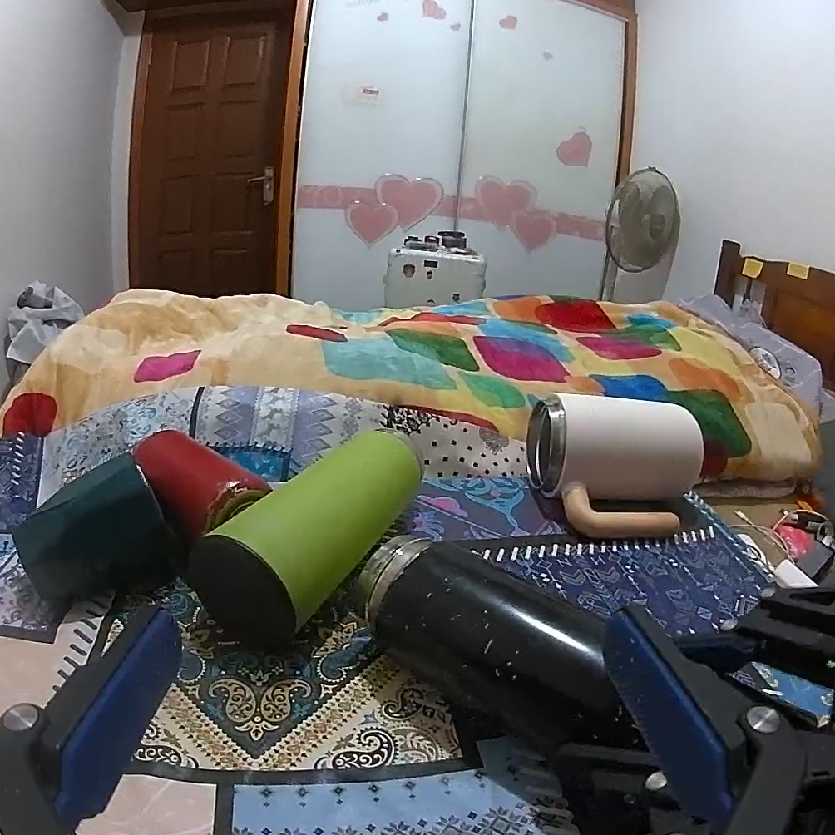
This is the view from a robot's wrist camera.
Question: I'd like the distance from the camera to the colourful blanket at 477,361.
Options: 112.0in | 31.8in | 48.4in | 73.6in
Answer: 31.8in

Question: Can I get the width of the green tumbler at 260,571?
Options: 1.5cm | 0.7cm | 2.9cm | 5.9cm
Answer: 5.9cm

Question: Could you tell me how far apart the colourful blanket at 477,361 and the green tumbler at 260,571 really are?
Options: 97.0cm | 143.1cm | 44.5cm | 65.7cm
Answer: 65.7cm

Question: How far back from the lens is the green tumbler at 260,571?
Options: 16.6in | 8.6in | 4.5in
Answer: 8.6in

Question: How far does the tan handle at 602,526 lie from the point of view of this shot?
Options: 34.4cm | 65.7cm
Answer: 34.4cm

